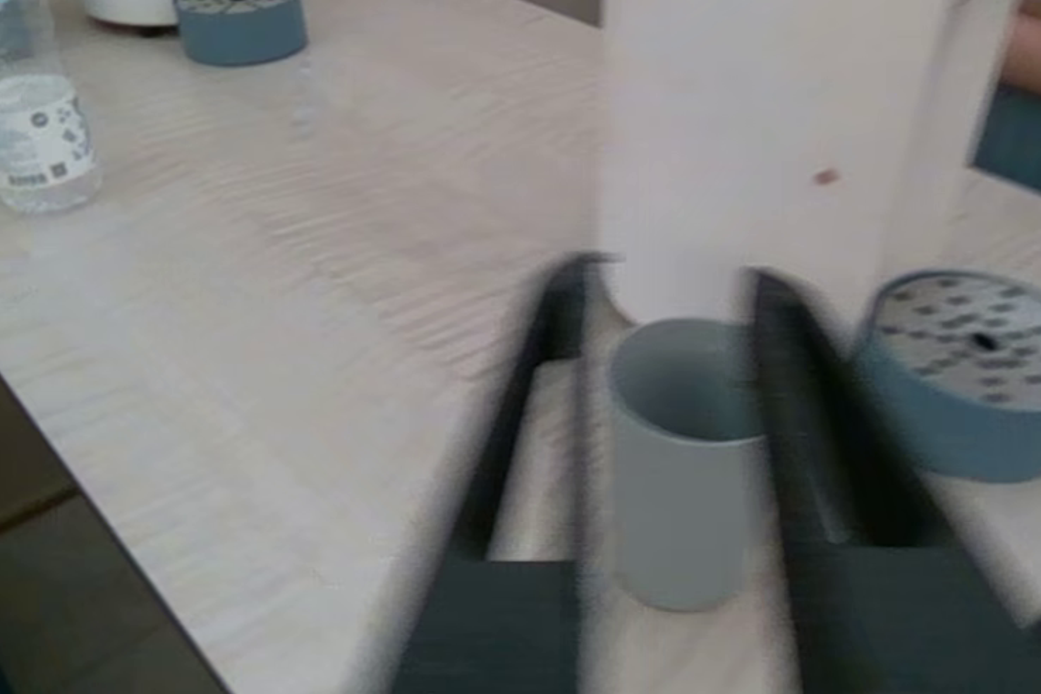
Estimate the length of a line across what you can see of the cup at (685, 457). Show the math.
True size ≈ 12.8 cm
Edges: (682, 613), (688, 319)
Apparent size = sqrt((688 - 682)^2 + (613 - 319)^2) = 294 px
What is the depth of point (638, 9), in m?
0.464
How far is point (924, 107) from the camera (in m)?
0.451
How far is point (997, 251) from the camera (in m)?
0.672
